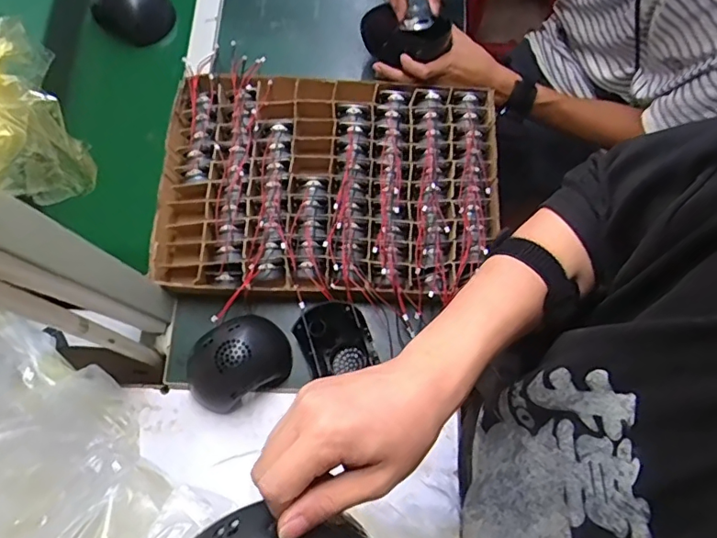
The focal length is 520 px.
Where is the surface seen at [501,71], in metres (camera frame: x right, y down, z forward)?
(0.211, -0.291, 0.760)

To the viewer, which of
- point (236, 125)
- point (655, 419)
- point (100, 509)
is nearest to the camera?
point (655, 419)

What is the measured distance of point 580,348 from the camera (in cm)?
31.4

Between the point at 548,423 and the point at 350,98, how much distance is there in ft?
1.836

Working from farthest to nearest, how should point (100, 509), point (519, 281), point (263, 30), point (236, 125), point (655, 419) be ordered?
point (263, 30) > point (236, 125) > point (100, 509) > point (519, 281) > point (655, 419)

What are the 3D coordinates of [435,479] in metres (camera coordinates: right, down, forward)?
(0.094, 0.257, 0.635)

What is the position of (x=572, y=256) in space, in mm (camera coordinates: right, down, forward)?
(158, -9, 380)

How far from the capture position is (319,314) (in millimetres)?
658

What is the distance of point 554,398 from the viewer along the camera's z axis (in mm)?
343

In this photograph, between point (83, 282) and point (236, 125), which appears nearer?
point (83, 282)

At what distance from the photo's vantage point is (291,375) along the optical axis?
69.2cm

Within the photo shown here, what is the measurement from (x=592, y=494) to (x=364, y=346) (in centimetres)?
37.6

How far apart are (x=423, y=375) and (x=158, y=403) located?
48.9 cm

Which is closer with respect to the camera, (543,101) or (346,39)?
(543,101)

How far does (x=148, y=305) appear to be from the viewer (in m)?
0.646

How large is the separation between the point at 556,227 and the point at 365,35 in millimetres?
515

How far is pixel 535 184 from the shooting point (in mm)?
865

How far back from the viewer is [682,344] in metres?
0.247

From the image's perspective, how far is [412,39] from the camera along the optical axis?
741 millimetres

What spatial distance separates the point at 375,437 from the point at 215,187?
1.741 feet

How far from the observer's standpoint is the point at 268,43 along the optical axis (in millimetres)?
829

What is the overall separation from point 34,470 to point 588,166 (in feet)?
2.028
